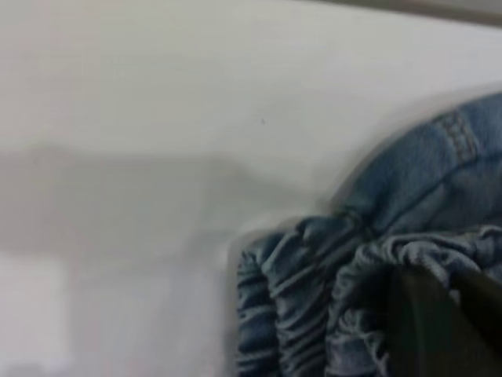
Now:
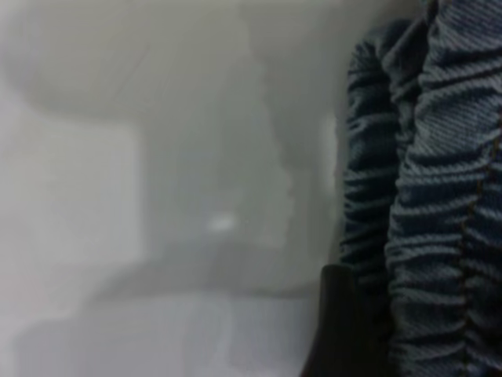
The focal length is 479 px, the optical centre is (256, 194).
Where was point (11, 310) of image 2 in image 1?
out of view
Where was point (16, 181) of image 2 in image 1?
out of view
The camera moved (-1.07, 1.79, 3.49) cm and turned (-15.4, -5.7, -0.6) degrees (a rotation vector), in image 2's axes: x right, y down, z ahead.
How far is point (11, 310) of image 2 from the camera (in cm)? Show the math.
Match in image 1: out of view, so can't triangulate
Depth ≈ 12.4 cm
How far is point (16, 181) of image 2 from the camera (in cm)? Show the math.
Match in image 1: out of view, so can't triangulate
Depth ≈ 11.9 cm
